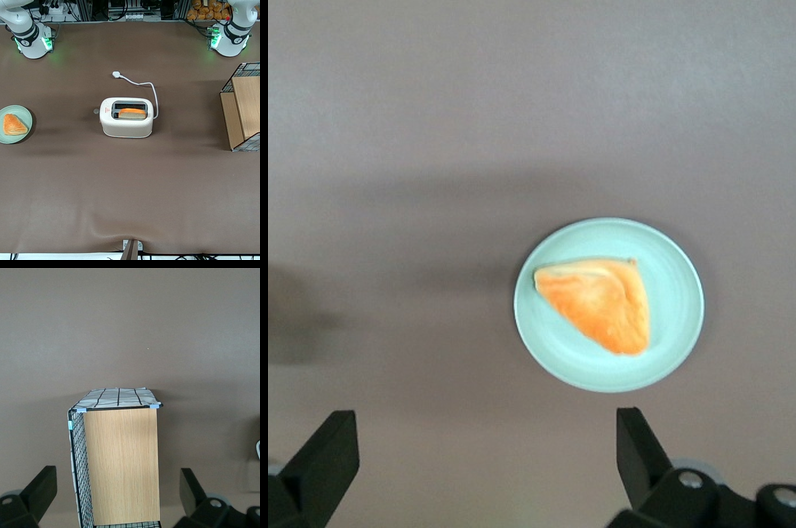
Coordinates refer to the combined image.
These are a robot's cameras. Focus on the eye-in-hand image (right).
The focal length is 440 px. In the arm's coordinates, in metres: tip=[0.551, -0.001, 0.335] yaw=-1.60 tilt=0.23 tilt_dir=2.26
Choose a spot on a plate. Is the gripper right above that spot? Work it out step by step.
Plate: pixel (674, 311)
Spot straight below the gripper: (565, 216)
Offset right in the picture ≈ 0.118 m
Offset up in the picture ≈ -0.101 m
Picture right, in the arm's axes = (cos(yaw), sin(yaw)) = (cos(-1.60), sin(-1.60)) = (-0.029, -1.000)
Picture up, in the arm's axes = (-sin(yaw), cos(yaw)) = (1.000, -0.029)
Move = offset right × picture right + offset up × picture up = 0.118 × (-0.029, -1.000) + (-0.101) × (1.000, -0.029) = (-0.104, -0.115) m
Goal = tip + move = (0.551, -0.001) + (-0.104, -0.115) = (0.447, -0.116) m
Distance to move = √((-0.104)² + (-0.115)²) = 0.155 m
Lined up (within 0.02 m)? 0.155 ≥ 0.02, so no
